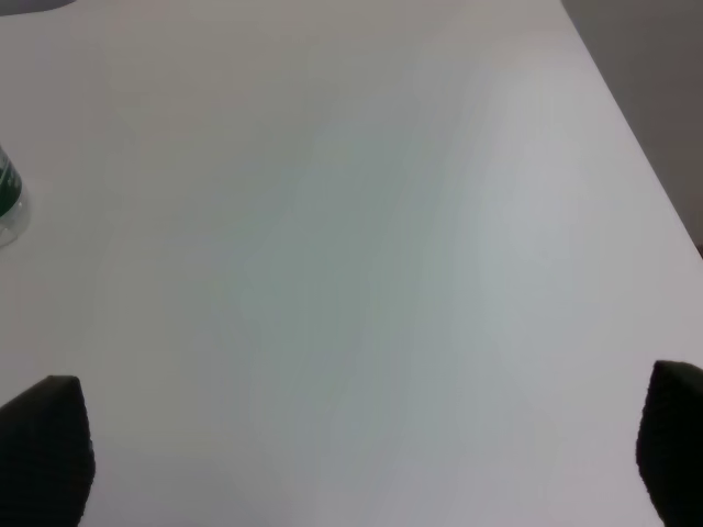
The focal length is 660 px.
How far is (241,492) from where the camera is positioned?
1.031 ft

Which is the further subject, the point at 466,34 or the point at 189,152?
the point at 466,34

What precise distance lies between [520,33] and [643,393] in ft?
1.064

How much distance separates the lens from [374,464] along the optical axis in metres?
0.322

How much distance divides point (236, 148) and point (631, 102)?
0.590 m

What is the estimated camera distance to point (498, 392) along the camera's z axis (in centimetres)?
34.6

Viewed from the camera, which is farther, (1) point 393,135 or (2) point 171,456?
(1) point 393,135

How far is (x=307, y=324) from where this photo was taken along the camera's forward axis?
0.372 meters

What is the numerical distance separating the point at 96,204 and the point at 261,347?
0.514ft

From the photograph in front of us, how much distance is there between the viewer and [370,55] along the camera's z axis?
1.730ft

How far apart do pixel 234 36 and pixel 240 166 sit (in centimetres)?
15.2

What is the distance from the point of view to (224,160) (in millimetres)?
453

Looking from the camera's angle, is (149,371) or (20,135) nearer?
(149,371)

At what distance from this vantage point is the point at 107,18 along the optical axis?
559 millimetres

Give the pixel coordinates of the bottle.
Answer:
(7,202)

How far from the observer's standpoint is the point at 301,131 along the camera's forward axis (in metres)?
0.472

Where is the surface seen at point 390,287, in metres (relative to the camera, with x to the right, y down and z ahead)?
(0.024, 0.011, 0.388)

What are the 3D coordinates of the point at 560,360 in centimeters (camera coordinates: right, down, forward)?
(11.4, 5.0, 35.8)
